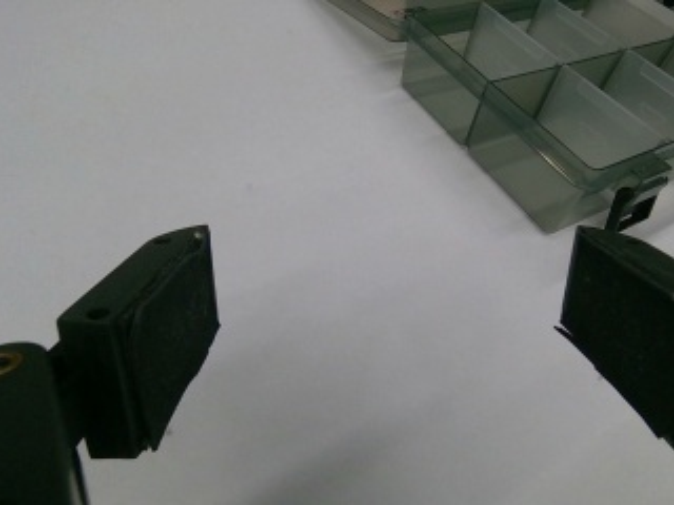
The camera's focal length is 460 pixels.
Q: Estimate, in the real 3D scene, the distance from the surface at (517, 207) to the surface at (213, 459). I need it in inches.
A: The vector from the surface at (517, 207) to the surface at (213, 459) has a length of 6.6 inches.
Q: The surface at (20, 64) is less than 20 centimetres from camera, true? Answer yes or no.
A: No
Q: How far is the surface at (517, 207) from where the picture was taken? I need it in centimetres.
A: Seen from the camera, the surface at (517, 207) lies at a depth of 21.4 centimetres.
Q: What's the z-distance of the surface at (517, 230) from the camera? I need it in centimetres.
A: Looking through the camera, the surface at (517, 230) is about 20.5 centimetres away.
